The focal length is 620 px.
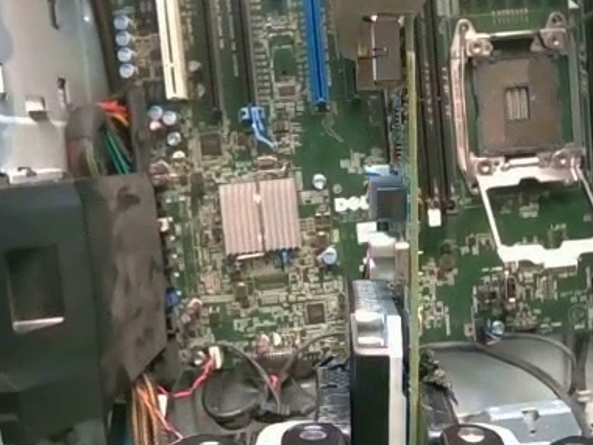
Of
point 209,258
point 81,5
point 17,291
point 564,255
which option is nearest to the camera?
point 17,291

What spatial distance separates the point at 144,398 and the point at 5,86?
0.158m

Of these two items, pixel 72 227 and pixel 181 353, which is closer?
pixel 72 227

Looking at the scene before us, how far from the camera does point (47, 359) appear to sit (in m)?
0.246

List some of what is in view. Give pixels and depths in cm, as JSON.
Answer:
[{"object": "green motherboard", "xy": [273, 130], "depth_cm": 36.2}, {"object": "empty CPU socket", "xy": [517, 106], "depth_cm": 35.2}, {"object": "gpu", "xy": [384, 348], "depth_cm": 12.8}]

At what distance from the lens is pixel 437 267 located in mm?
368

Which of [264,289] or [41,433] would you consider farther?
[264,289]

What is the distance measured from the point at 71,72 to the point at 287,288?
6.63 inches

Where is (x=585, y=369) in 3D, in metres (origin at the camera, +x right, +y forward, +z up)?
(0.189, 0.389, -0.096)

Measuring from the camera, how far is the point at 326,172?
0.364m

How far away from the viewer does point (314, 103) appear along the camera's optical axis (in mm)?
358

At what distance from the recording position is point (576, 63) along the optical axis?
348 millimetres

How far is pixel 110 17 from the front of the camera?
1.169 feet

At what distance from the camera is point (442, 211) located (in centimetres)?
36.0

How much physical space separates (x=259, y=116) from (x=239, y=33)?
0.050 meters

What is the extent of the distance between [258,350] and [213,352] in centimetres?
2.7

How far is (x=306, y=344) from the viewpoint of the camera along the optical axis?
0.372 m

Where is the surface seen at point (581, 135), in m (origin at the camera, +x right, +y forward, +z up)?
(0.171, 0.352, 0.052)
